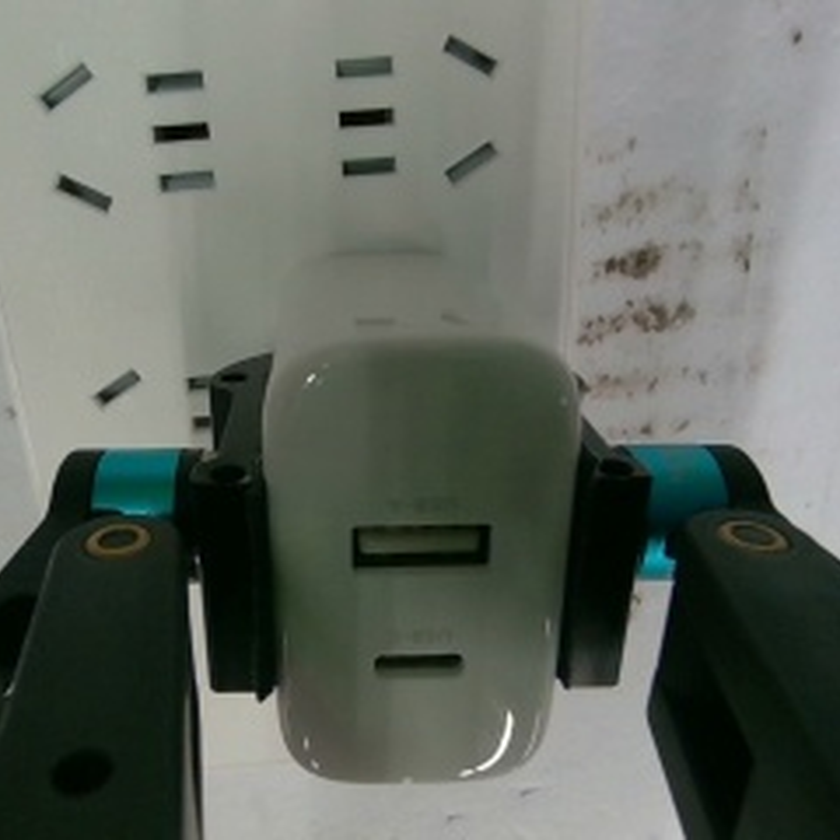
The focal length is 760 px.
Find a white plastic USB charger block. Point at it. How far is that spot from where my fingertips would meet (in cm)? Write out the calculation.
Where the fingertips would meet: at (374, 463), depth: about 11.2 cm
White plastic USB charger block: at (421, 411), depth: about 7.8 cm
Ahead = object depth - fingertip depth = 7.8 - 11.2 = -3.4 cm
Right of the fingertips: about 0.2 cm
Down from the fingertips: about -0.7 cm
Total distance = sqrt(ahead^2 + right^2 + down^2) = sqrt((-3.4)^2 + 0.2^2 + (-0.7)^2) = 3.5 cm
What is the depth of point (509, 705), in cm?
9.0
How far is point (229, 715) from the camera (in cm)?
16.6
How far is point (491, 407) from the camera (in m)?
0.08
